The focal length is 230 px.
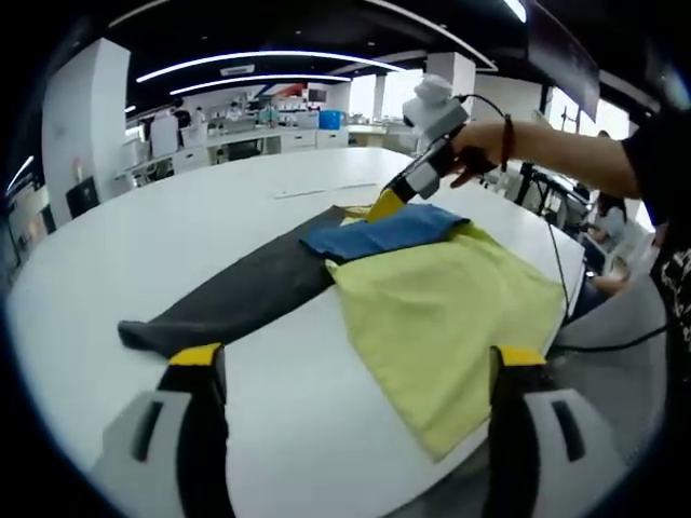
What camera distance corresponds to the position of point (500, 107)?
340.4 cm

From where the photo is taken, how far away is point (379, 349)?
21.4 centimetres

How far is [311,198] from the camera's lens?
53.1 centimetres

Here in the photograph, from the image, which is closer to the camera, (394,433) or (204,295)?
(394,433)

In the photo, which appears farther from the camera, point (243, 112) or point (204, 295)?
point (243, 112)

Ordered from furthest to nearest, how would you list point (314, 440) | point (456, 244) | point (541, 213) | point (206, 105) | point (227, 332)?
1. point (206, 105)
2. point (541, 213)
3. point (456, 244)
4. point (227, 332)
5. point (314, 440)

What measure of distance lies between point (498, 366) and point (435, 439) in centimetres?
11.8

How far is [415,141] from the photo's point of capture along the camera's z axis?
2.571 meters

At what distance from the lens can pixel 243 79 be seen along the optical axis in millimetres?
4509

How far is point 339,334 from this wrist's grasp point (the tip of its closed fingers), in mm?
110

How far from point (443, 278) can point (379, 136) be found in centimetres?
325.3

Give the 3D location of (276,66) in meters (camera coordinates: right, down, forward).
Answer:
(-2.276, -5.482, 4.648)

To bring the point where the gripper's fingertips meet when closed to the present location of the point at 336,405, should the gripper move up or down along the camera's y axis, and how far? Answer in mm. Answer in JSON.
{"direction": "down", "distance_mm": 79}

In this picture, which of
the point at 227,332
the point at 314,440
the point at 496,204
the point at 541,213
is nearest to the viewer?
the point at 314,440

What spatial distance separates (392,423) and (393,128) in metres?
3.128

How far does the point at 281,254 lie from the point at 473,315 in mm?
285

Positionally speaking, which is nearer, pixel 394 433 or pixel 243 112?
pixel 394 433

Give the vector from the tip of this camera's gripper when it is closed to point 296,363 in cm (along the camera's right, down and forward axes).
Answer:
(-5.4, 5.3, 7.1)

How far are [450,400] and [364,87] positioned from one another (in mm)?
7625

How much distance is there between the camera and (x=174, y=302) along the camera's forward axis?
0.230 m

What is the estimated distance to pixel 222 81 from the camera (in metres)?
4.158

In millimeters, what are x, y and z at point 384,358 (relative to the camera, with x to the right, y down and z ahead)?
(29, 102, 205)

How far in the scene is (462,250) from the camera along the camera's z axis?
37.6cm

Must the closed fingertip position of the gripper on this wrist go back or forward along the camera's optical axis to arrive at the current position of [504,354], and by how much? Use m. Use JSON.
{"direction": "back", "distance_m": 0.038}

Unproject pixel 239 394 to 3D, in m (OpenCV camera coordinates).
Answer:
(-0.105, 0.127, 0.158)

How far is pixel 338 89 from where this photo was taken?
5997 millimetres

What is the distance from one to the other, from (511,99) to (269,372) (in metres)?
5.642
